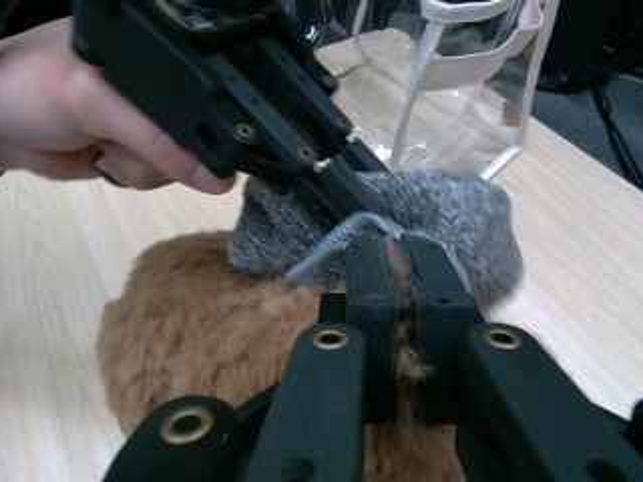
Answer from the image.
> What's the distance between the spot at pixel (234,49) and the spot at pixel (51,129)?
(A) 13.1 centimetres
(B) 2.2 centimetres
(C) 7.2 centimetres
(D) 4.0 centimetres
C
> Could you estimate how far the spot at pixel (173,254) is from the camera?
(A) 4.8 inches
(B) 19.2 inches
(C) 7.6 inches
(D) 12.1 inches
C
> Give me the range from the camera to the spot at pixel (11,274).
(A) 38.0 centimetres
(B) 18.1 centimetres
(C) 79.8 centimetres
A
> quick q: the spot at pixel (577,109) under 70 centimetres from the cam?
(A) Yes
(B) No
B
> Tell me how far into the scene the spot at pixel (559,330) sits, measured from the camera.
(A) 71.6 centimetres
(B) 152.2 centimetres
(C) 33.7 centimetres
C
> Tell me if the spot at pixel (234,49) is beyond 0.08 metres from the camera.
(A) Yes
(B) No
A
